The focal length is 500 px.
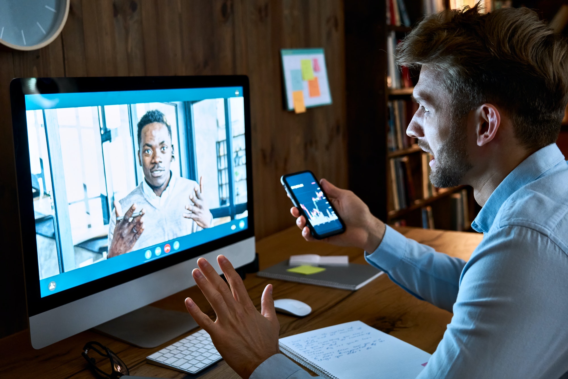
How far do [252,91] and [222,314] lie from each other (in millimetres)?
1155

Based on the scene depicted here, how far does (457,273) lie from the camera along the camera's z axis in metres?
1.17

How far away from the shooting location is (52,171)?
84 centimetres

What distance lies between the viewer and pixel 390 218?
2533mm

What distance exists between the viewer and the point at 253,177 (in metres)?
1.82

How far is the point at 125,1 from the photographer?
1.31 m

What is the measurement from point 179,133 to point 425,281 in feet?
2.16

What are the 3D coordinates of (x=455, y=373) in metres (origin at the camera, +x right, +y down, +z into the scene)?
(0.23, 0.25, 0.67)

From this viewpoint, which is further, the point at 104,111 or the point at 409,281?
the point at 409,281

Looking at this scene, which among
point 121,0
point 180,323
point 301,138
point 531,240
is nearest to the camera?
point 531,240

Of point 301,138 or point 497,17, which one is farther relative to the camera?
point 301,138

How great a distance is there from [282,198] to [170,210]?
0.97 metres

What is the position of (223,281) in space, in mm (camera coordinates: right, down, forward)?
(-96, 146, 796)

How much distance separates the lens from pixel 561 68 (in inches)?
34.3

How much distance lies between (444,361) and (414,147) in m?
2.12

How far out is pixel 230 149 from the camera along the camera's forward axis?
4.00 feet

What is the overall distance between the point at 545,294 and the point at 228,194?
74 centimetres

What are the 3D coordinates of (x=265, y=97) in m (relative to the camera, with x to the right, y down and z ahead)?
(-0.07, -0.34, 1.87)

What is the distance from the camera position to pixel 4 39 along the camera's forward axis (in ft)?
3.28

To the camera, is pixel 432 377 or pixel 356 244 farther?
pixel 356 244

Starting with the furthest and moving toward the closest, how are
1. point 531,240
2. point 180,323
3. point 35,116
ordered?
1. point 180,323
2. point 35,116
3. point 531,240

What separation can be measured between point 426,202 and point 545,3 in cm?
164

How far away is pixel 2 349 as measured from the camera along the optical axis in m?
1.00
